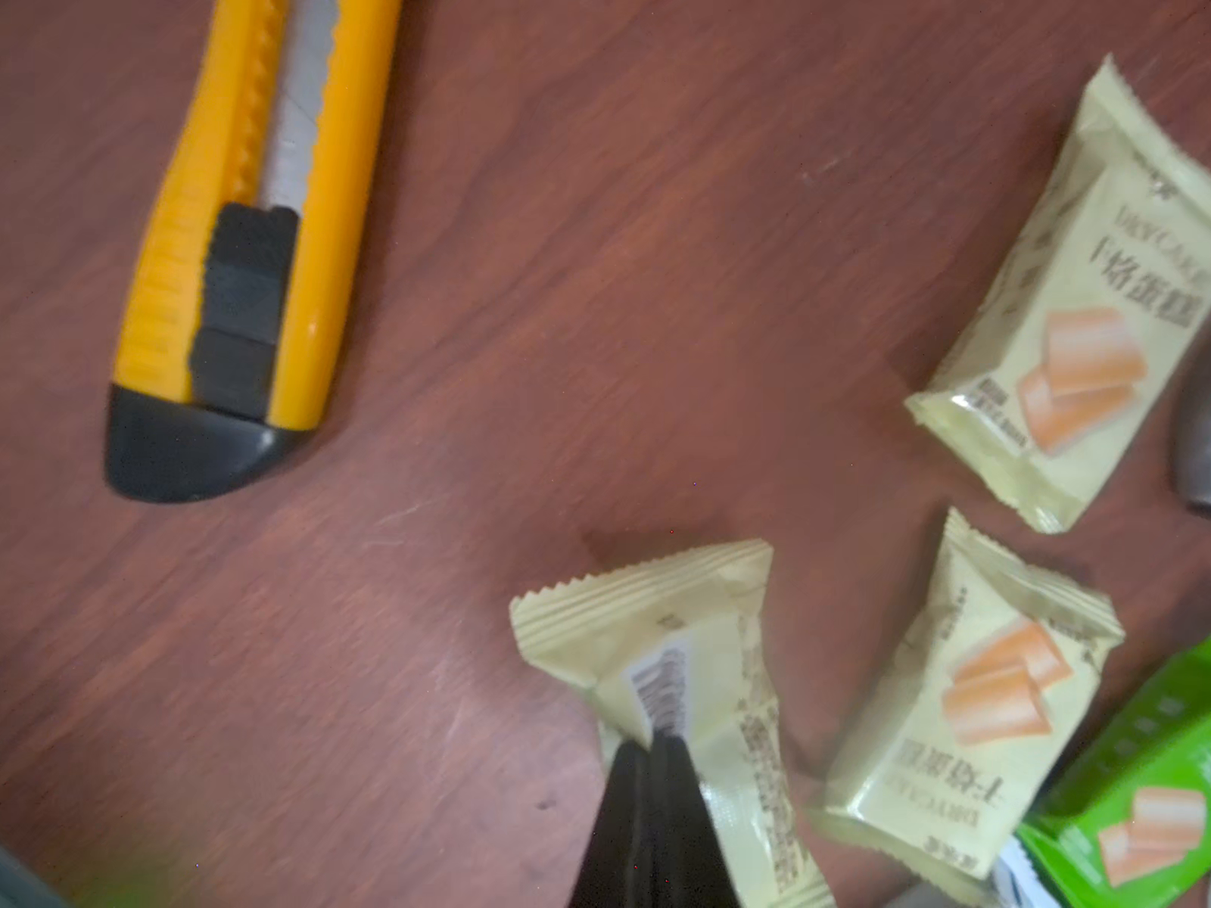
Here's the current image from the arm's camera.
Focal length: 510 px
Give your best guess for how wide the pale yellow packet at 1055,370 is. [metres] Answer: 0.043 metres
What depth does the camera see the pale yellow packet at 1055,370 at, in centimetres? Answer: 10.9 centimetres
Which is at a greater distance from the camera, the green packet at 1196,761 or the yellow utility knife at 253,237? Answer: the green packet
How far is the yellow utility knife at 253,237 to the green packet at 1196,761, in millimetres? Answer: 241 millimetres
